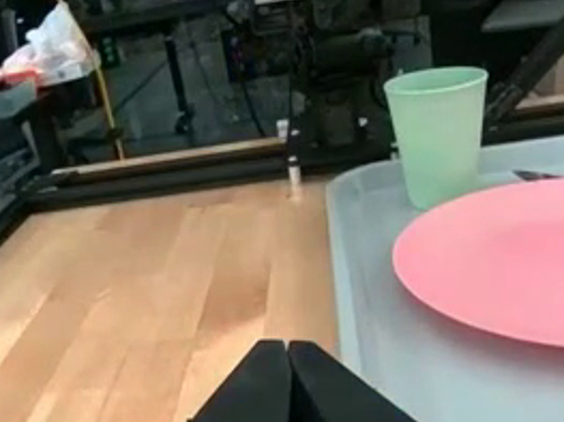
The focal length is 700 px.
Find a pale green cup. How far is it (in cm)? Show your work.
Position in the image: (436, 97)
Opposite edges: (397, 145), (480, 127)
Apparent span = √((480 - 397)² + (145 - 127)²) = 85 px
Physical span ≈ 6.7 cm
Distance = focal length · physical span / apparent span = 700 · 6.7 / 85 = 55.2 cm
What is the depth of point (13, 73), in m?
2.235
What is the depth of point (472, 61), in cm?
105.0
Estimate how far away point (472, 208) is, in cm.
53.9
